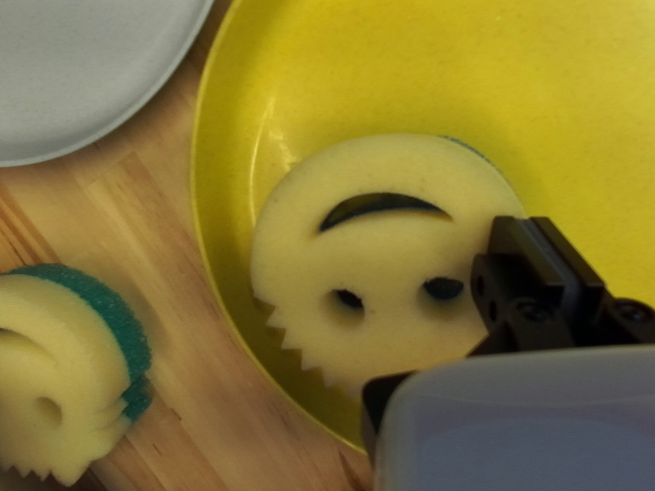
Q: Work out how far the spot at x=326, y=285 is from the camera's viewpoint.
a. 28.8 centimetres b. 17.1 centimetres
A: b.
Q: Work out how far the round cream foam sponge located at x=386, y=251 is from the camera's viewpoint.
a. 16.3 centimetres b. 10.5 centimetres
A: a.
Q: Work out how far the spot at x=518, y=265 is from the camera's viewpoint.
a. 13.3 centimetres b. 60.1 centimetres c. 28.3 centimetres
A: a.
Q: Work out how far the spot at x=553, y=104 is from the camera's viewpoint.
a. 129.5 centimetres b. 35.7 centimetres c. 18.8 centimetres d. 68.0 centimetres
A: c.
